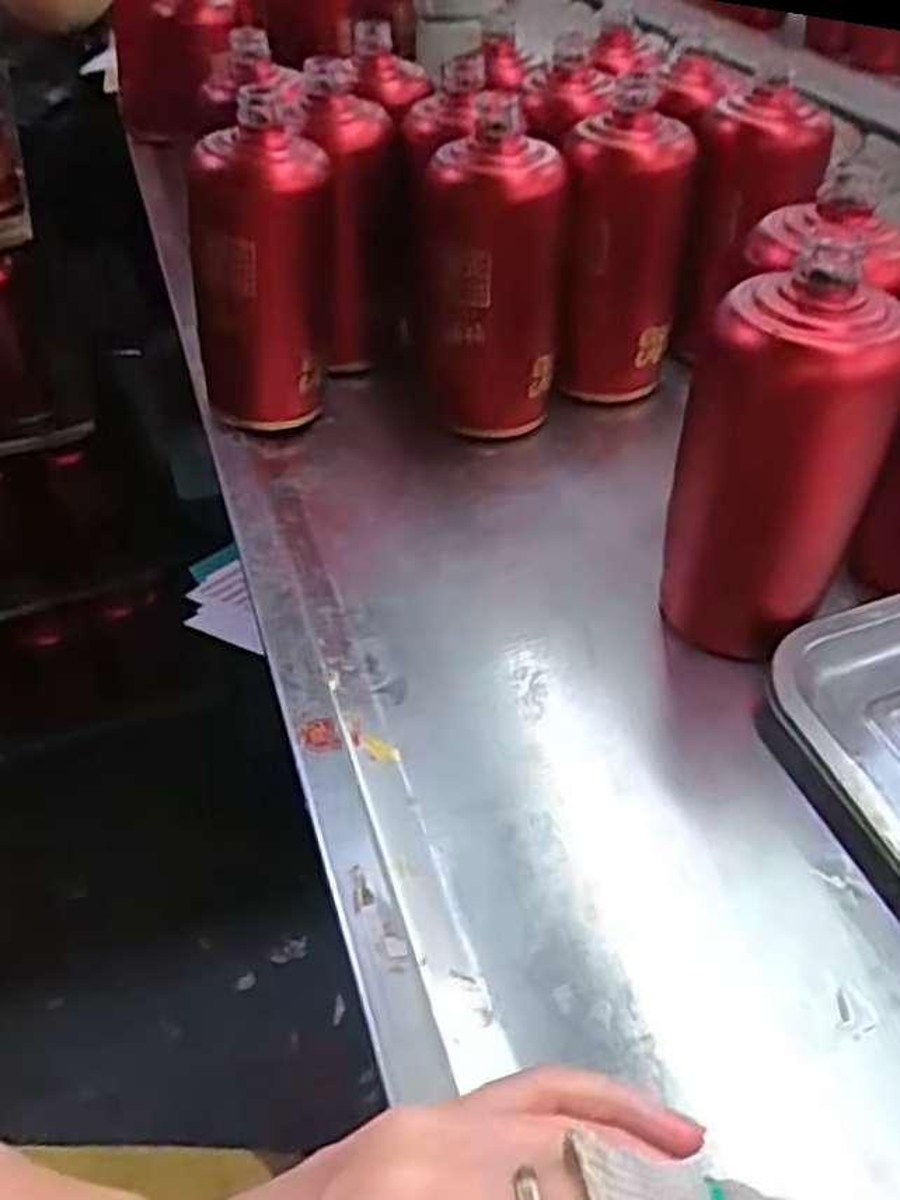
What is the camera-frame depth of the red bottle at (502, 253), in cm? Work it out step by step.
Edges: (493, 104), (493, 441)
Actual span across the line of sight ≈ 20.8 cm
Span in pixels = 441 - 104 = 337 px
Focal length ≈ 930 px
Distance from the camera = focal length · actual span / span in pixels = 930 · 20.8 / 337 = 57.4 cm
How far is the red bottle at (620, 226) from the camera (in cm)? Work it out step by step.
Edges: (639, 89), (594, 403)
Actual span across the line of sight ≈ 20.4 cm
Span in pixels = √((639 - 594)² + (403 - 89)²) = 317 px
Distance from the camera = focal length · actual span / span in pixels = 930 · 20.4 / 317 = 59.8 cm
